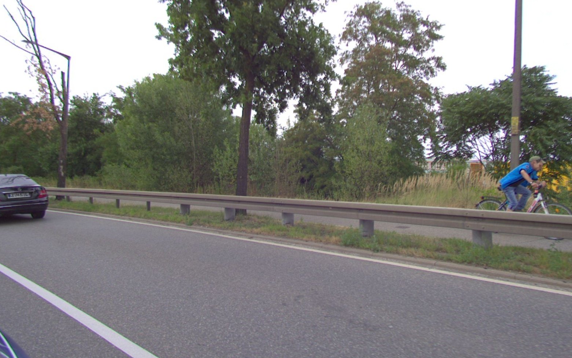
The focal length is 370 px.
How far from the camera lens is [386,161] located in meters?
16.4

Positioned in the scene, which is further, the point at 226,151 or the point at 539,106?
the point at 226,151

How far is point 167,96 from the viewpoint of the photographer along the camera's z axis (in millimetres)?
21067

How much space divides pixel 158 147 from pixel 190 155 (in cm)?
213

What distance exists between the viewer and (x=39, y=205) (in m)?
10.4

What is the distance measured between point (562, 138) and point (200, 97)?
16.7 m

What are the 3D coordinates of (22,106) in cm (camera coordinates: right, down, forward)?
(-3256, -878, 4629)

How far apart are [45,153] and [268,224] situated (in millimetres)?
48268

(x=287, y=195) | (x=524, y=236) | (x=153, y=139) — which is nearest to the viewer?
(x=524, y=236)

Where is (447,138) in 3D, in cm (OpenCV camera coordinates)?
(682, -164, 1519)

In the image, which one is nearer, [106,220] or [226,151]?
[106,220]

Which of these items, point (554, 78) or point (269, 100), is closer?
point (269, 100)

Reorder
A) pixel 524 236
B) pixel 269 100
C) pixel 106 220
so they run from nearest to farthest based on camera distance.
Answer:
pixel 524 236
pixel 269 100
pixel 106 220

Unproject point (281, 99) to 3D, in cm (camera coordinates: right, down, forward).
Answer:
(-14, -224, 1051)

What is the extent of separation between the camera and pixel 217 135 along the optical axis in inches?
826

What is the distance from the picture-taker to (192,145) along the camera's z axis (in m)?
22.4

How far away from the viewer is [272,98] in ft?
39.7

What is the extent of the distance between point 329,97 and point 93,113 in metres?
38.8

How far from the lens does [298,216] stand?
7.67 m

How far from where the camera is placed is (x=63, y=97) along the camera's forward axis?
17886mm

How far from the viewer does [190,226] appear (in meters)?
10.0

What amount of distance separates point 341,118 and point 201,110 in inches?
425

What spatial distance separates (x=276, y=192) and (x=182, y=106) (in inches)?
284
